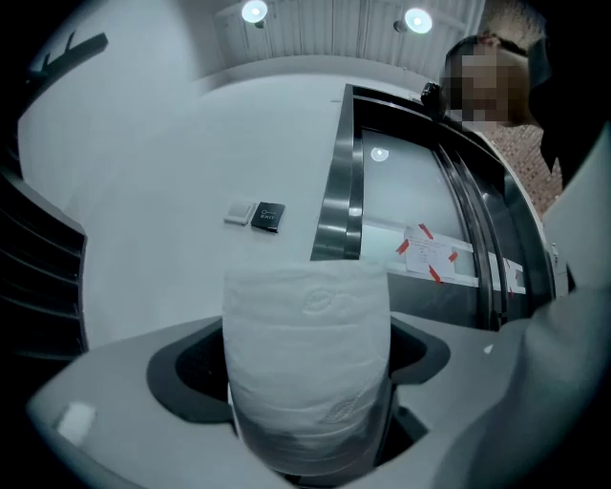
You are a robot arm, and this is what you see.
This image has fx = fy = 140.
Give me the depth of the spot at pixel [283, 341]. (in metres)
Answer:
Close to 0.067 metres.
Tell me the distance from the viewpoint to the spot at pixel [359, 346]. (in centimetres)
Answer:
Depth: 6.7 centimetres.
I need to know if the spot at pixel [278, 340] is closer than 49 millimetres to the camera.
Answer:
Nope.
